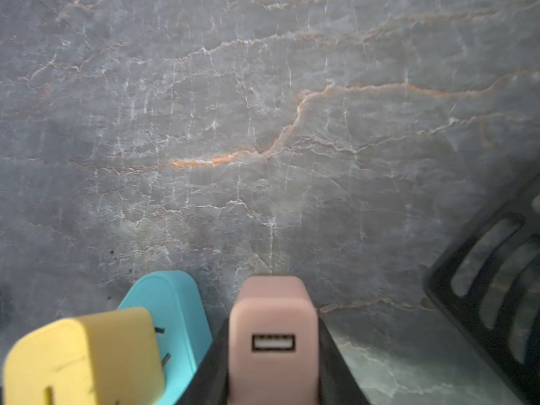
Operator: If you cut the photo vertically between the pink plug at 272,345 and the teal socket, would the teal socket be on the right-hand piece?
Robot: no
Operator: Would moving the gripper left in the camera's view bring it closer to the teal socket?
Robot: yes
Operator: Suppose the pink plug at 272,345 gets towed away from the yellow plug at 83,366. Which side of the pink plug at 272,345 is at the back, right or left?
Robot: left
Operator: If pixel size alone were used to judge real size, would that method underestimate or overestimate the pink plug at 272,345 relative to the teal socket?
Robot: overestimate
